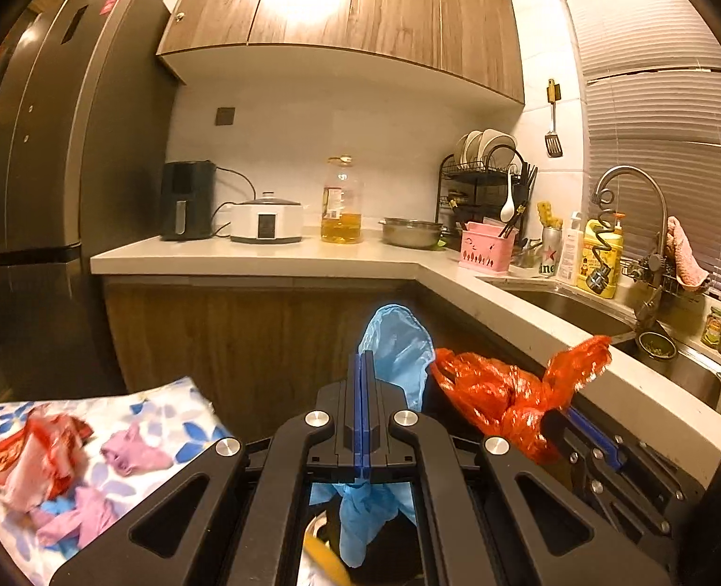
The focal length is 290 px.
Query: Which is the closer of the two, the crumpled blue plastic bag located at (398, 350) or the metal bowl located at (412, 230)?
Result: crumpled blue plastic bag
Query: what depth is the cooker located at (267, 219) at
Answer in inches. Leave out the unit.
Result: 36.0
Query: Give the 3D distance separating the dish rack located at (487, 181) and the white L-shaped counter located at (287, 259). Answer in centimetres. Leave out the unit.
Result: 94.7
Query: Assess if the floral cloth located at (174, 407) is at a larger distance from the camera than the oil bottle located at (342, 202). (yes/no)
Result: No.
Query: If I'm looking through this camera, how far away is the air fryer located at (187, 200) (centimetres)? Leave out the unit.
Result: 88.3
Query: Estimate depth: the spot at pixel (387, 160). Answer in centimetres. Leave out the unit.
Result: 126.6
